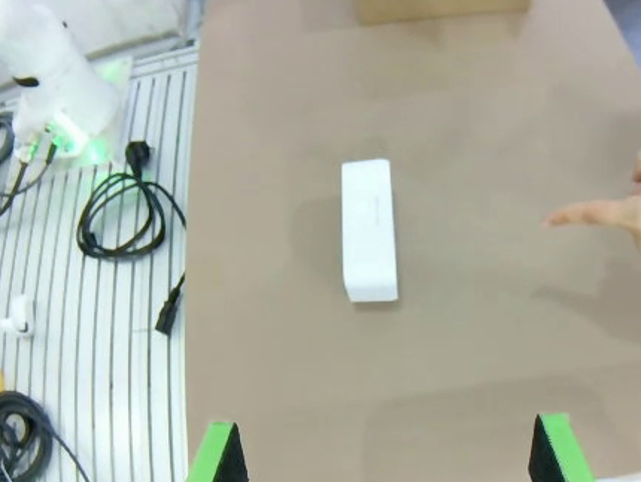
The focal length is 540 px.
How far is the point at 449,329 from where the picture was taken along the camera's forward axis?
52.3 cm

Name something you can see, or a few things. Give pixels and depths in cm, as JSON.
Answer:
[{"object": "bare white block clock", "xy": [368, 230], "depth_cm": 50.3}]

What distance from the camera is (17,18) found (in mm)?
625

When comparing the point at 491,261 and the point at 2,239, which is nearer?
the point at 491,261

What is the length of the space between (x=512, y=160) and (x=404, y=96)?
0.156 metres

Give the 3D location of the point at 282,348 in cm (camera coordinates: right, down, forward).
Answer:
(-3.9, 10.8, 54.4)

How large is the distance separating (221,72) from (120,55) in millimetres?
1567

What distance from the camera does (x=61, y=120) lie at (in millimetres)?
808

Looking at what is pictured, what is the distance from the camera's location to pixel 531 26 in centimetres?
67.6

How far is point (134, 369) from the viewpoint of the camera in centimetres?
70.4

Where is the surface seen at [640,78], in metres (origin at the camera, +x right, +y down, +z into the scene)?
(0.417, -0.225, 0.616)

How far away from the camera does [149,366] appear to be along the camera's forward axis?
0.702m

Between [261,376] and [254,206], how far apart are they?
0.194m

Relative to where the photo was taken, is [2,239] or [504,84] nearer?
[504,84]

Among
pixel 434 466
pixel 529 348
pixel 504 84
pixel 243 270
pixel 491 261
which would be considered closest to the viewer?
pixel 434 466

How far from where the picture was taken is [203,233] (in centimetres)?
61.6

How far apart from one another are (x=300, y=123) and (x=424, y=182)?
0.173 metres

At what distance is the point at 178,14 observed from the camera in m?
1.993
